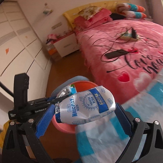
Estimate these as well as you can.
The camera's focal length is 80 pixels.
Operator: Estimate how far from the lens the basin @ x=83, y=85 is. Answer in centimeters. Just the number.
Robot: 33.9
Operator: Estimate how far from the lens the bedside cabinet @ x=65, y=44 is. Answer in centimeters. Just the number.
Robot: 151.9
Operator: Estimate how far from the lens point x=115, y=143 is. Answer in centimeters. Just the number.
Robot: 9.8
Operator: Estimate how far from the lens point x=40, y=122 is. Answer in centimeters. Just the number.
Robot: 7.0
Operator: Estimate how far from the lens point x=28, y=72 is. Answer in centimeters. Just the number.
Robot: 101.6
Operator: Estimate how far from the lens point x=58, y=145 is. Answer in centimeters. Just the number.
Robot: 62.3
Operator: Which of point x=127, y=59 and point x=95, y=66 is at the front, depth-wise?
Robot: point x=127, y=59
